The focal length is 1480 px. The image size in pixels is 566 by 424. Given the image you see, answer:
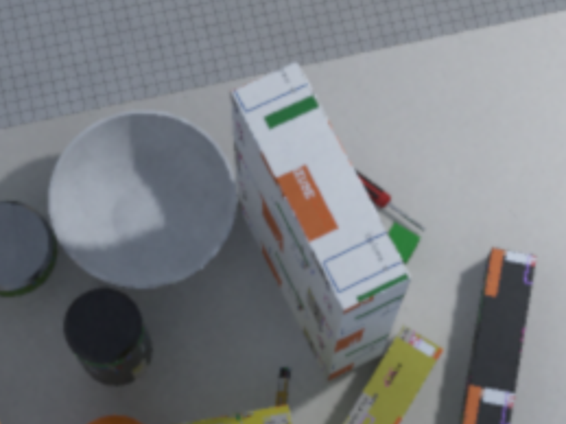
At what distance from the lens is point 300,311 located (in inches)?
52.45

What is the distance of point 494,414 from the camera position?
4.370 feet

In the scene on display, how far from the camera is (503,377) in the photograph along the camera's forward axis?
1.34m

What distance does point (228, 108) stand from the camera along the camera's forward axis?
57.12 inches

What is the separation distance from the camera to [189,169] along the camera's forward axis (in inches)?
55.73

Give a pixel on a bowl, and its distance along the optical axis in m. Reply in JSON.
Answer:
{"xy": [143, 199], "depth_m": 1.420}
